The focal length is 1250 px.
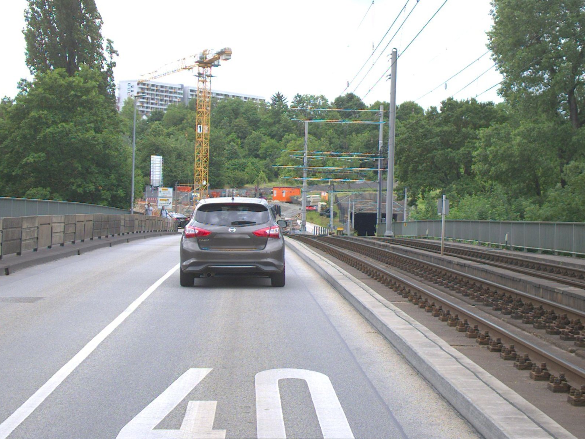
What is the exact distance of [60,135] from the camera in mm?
76538

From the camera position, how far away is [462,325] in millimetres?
15362

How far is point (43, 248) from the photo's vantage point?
28662 mm

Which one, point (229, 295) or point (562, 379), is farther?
point (229, 295)

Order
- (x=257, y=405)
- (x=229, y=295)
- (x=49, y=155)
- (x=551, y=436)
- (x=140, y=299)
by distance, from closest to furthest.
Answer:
1. (x=551, y=436)
2. (x=257, y=405)
3. (x=140, y=299)
4. (x=229, y=295)
5. (x=49, y=155)

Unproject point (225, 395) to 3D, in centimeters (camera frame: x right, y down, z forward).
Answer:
(-51, 133, 955)

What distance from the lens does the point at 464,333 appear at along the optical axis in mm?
14655

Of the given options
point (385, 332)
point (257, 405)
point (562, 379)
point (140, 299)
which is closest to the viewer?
point (257, 405)

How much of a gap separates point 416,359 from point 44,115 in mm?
68151

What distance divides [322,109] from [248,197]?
5827 cm

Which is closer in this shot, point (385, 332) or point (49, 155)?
point (385, 332)

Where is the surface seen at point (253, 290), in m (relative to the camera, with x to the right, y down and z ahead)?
(-0.63, 1.14, 20.25)

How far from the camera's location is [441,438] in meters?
7.92

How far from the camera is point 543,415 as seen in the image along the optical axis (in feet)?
26.1

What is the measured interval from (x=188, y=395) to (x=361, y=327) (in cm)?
529

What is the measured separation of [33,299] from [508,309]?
6.78m

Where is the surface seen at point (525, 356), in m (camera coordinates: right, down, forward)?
(2.25, 1.31, 12.15)

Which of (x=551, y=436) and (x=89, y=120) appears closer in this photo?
(x=551, y=436)

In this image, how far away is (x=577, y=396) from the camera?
10124 millimetres

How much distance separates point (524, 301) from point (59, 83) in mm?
63533

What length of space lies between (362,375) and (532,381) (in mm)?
1505

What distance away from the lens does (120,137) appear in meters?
78.5

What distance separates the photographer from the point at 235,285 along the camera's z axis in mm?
21138
